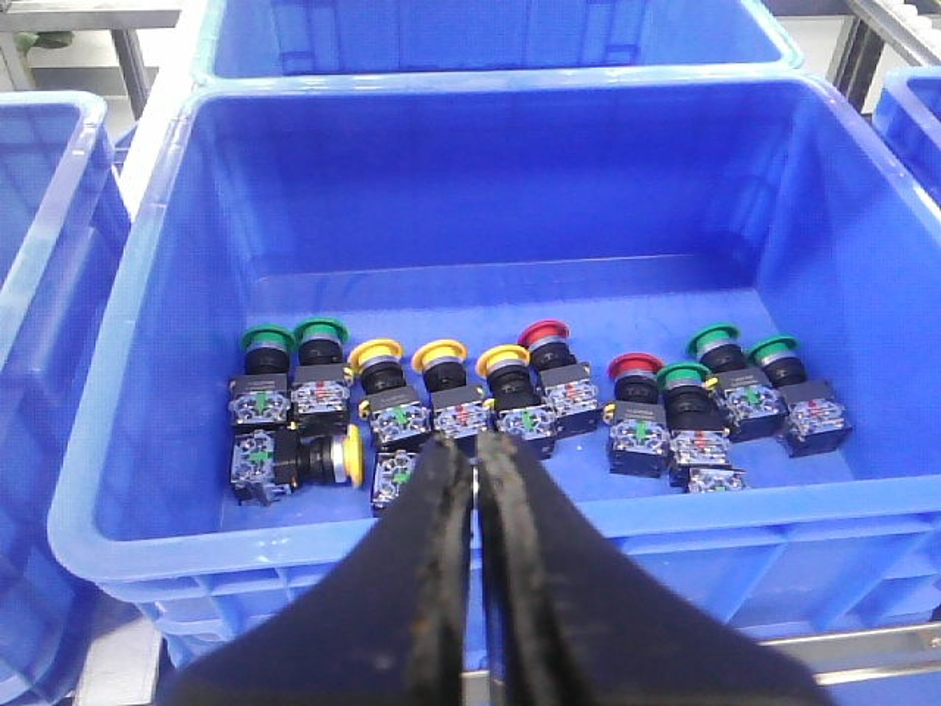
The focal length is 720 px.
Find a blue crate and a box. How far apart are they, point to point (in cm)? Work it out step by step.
Blue crate: at (63, 219), depth ≈ 37.7 cm
Box: at (259, 37), depth ≈ 64.9 cm
Offset across the image ≈ 20.2 cm
Depth offset = 64.9 - 37.7 = 27.2 cm
Straight-line distance = √(offset across the image² + depth offset²) = √(20.2² + 27.2²) = 33.9 cm
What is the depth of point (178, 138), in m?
0.425
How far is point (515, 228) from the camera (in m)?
0.567
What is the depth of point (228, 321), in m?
0.485
